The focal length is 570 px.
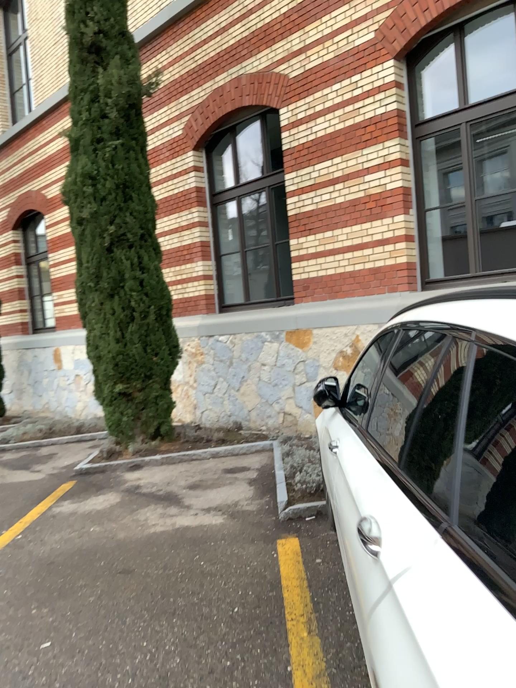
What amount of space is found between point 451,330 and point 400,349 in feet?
1.69

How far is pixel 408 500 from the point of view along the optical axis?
1.30 metres

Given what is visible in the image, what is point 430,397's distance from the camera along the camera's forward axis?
138cm

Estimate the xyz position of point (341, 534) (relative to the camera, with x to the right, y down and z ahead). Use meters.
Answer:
(0.28, 0.66, 1.91)

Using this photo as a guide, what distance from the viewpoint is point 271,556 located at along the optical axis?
3633mm

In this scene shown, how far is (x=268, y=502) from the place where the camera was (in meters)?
4.77

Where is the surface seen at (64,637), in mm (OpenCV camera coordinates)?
(-976, 1525, 2910)

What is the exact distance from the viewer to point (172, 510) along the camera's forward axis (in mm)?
4777

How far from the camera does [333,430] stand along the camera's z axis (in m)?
2.51

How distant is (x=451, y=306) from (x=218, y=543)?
2.92 meters

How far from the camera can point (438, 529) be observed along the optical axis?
1.11m

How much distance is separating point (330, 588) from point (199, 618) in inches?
28.8

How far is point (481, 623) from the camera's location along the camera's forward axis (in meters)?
0.79

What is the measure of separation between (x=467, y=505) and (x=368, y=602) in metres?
0.54

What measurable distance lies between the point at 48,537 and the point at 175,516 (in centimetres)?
98

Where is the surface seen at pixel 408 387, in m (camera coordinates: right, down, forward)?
(0.45, 0.15, 1.69)

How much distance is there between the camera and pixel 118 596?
3.29m
